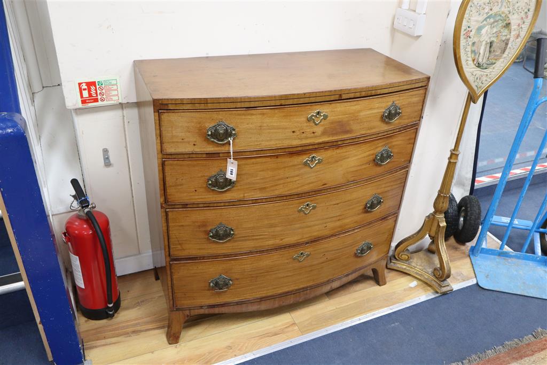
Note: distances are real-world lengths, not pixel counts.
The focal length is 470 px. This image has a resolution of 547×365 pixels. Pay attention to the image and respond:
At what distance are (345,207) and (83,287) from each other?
1187 millimetres

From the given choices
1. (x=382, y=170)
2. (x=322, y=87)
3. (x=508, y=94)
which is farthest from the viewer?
(x=508, y=94)

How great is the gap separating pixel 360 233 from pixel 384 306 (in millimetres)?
474

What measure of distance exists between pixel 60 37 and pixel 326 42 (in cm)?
111

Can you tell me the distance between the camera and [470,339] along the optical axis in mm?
2203

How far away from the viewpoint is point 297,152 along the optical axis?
5.63 ft

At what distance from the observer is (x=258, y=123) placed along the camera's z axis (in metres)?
1.60

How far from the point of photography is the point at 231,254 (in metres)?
1.87

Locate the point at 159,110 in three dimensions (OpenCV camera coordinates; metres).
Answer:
(-0.37, -0.23, 1.50)

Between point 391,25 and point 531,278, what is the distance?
1563 mm

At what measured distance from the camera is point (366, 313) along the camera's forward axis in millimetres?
2297

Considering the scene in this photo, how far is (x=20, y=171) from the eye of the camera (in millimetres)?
1462

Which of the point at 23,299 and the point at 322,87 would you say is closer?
the point at 322,87

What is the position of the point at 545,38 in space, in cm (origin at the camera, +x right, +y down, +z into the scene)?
(123, -65, 213)

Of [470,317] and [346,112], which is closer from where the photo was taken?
[346,112]

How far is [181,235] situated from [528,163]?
2.83m

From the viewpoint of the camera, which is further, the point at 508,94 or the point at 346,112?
the point at 508,94

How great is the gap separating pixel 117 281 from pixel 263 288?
76 centimetres

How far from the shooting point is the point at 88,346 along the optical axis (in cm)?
203

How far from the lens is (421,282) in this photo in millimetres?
2516

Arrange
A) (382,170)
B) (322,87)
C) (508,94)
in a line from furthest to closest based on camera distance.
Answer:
(508,94) > (382,170) > (322,87)

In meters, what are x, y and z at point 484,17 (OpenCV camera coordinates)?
(0.84, -0.65, 1.87)

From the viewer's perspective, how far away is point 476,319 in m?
2.31
